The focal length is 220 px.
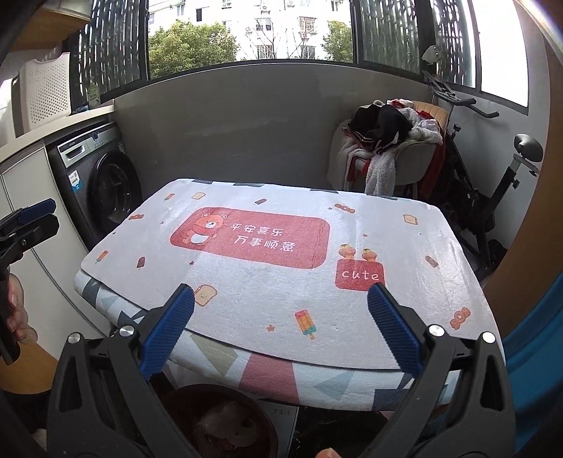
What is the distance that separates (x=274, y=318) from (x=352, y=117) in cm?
134.5

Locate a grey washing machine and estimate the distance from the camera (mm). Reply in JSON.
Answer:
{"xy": [102, 183], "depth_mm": 804}

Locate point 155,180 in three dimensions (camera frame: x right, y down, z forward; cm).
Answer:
(-84.7, -30.2, 125.0)

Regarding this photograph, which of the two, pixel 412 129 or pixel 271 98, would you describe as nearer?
pixel 412 129

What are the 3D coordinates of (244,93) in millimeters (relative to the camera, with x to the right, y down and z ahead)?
(-217, -762, 1068)

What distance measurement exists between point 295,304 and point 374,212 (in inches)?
13.85

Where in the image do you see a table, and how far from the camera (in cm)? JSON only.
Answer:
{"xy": [346, 340], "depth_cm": 27.3}

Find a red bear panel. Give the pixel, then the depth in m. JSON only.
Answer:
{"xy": [250, 238], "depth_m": 0.486}

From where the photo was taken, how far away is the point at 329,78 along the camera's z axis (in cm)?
108.8

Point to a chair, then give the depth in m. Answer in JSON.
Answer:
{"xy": [419, 155], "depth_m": 0.885}

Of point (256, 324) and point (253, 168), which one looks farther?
point (253, 168)

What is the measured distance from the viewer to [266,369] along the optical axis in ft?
0.816

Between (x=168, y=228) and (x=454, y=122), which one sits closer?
(x=168, y=228)

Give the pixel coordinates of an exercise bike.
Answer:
(503, 184)

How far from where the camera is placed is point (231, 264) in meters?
0.418

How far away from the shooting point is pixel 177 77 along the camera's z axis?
0.908m

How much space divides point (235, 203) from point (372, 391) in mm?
565

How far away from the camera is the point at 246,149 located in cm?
128.4

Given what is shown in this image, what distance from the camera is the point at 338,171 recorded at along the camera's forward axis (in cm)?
126.6

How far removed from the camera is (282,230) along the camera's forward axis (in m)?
0.506

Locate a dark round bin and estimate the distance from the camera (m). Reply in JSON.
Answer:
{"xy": [183, 398], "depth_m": 0.321}

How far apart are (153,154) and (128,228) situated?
0.836 meters

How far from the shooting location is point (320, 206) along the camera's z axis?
0.582 meters
